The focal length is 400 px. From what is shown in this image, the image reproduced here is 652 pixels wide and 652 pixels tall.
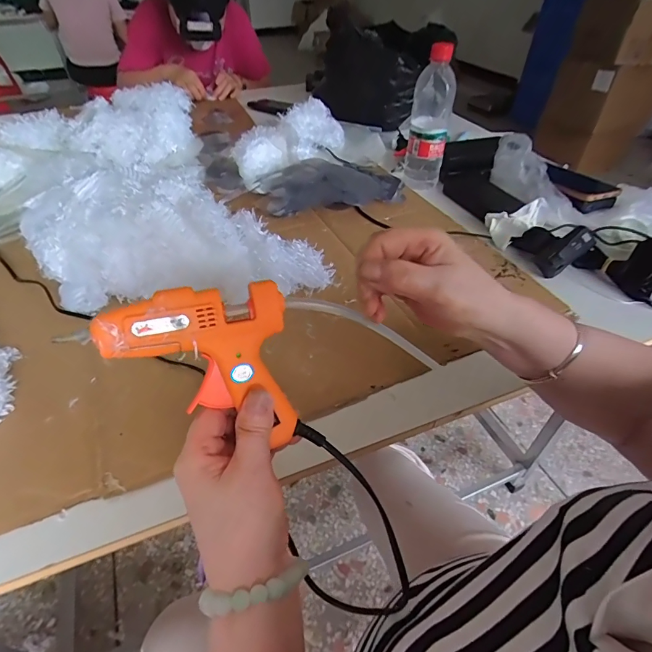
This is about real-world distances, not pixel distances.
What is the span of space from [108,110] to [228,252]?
499mm

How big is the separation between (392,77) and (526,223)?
19.11 inches

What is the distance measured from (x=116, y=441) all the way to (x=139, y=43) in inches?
51.84

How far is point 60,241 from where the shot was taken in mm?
468

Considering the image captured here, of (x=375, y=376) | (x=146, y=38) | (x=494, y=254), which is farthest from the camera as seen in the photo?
(x=146, y=38)

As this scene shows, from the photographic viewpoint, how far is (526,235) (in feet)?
1.86

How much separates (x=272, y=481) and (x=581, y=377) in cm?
25.4

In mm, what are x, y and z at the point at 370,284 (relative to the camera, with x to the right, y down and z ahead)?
(29, -27, 264)

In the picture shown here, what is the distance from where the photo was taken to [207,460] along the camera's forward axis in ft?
0.81

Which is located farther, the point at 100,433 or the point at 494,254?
the point at 494,254

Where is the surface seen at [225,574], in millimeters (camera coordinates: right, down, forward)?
(-56, 138, 223)

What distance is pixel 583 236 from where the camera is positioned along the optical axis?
1.715 feet

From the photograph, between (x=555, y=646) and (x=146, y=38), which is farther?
(x=146, y=38)

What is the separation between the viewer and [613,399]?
319 mm

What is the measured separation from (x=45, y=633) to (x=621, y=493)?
3.959 ft

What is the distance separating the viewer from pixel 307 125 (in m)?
0.88

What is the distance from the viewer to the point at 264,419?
25.3 centimetres

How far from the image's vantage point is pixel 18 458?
1.169 feet

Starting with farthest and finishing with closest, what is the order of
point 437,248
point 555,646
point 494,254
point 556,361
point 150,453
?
point 494,254 > point 150,453 > point 556,361 > point 437,248 > point 555,646

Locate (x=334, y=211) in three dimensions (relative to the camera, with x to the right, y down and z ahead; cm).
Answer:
(1.5, -18.7, 65.3)

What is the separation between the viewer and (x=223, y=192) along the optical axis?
0.74m

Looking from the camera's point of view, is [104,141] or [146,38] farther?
[146,38]

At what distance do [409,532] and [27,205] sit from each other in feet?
2.09
